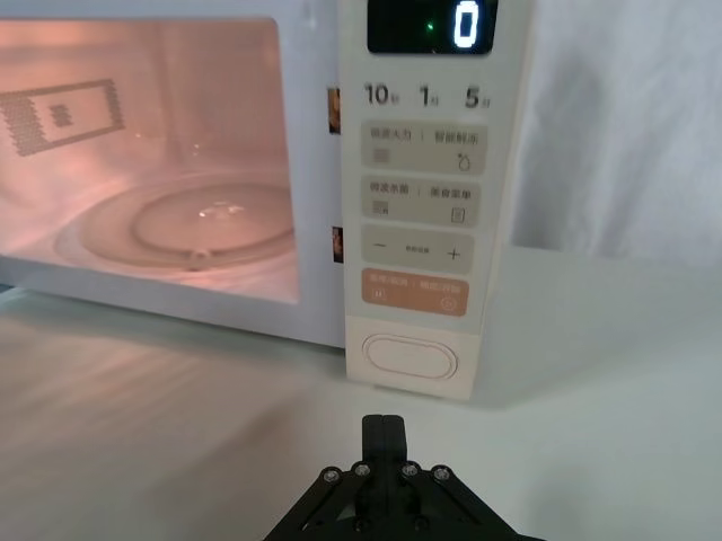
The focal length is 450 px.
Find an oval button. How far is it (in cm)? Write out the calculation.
Location: (404, 355)
Endpoints: (363, 349), (458, 364)
Size in the image = √((458 - 363)² + (364 - 349)²) = 96 px
True size ≈ 5.8 cm
Distance = focal length · true size / size in the image = 450 · 5.8 / 96 = 27.2 cm
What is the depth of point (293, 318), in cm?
31.2
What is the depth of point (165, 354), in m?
0.334
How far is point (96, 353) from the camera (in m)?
0.335
